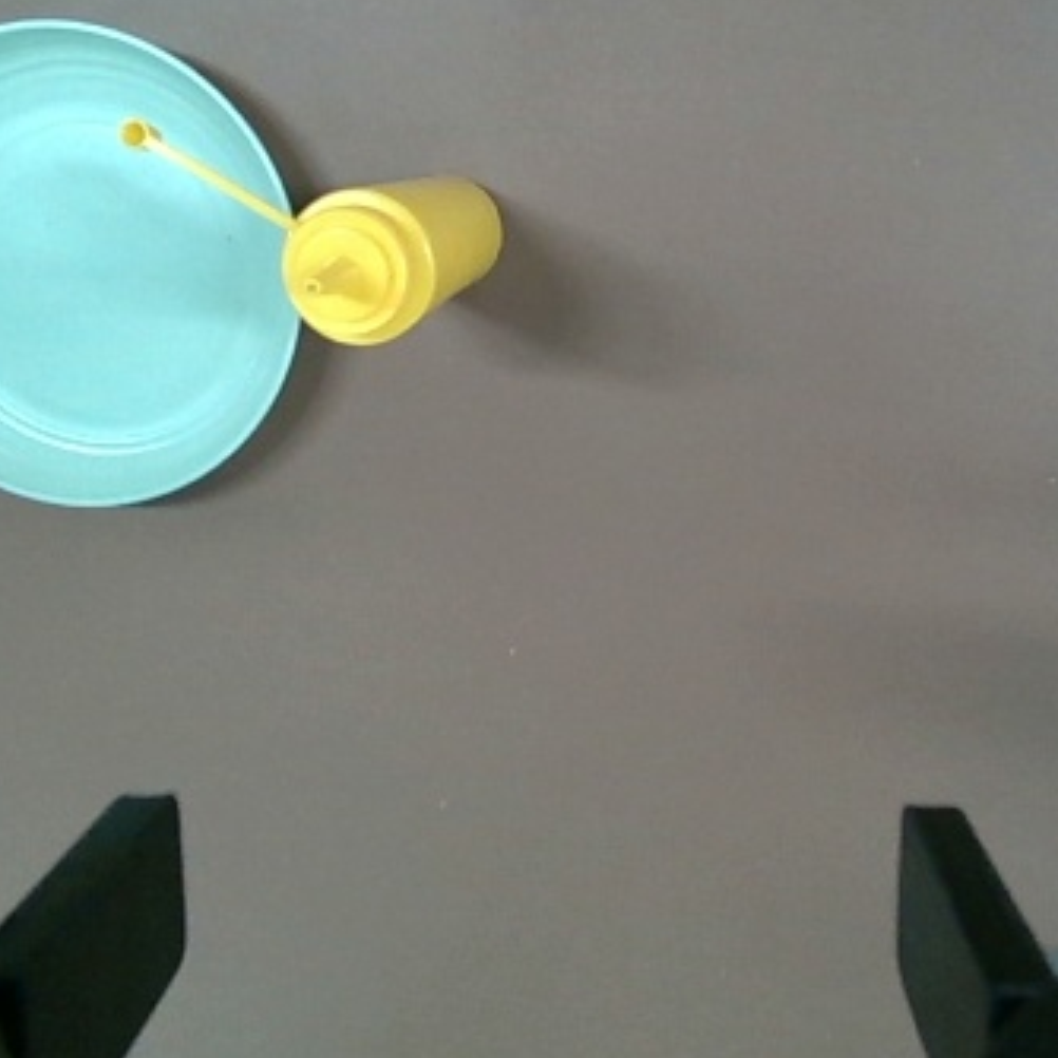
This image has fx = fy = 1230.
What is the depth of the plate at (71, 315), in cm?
50.5
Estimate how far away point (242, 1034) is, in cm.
58.9
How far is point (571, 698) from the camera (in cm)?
54.4
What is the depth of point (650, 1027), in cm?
57.2
